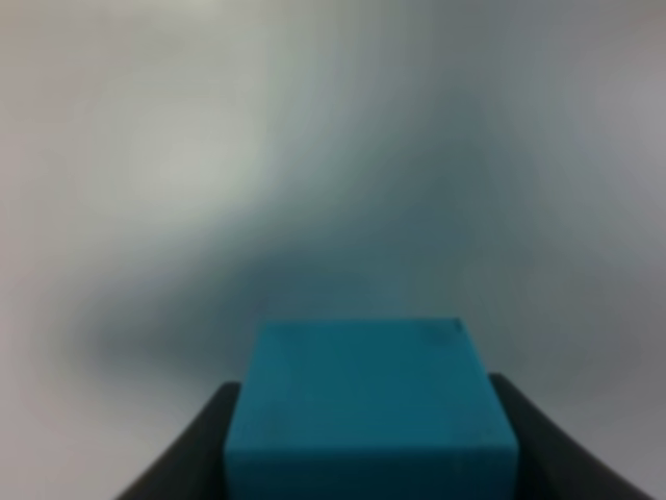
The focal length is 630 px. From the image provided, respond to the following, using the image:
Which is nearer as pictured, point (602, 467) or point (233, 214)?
point (602, 467)

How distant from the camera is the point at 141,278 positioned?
0.142m

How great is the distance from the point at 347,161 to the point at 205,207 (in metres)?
0.032

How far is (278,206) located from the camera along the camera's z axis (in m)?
0.138

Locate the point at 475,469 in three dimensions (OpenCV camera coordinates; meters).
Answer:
(0.021, 0.033, 0.095)

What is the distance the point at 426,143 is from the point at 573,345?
5.7 centimetres

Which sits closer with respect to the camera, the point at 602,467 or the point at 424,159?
the point at 602,467

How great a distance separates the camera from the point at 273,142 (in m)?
0.134

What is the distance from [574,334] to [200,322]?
85 millimetres

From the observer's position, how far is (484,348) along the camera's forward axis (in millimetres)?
147

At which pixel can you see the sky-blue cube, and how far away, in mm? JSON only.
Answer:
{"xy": [368, 401], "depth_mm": 104}

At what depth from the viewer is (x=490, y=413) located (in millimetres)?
101

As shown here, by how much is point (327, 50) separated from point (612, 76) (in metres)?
0.058

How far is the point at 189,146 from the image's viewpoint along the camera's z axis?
0.135m

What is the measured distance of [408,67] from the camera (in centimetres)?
13.0

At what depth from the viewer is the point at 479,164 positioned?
0.135 meters

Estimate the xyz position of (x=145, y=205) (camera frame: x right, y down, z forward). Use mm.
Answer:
(-41, -10, 138)
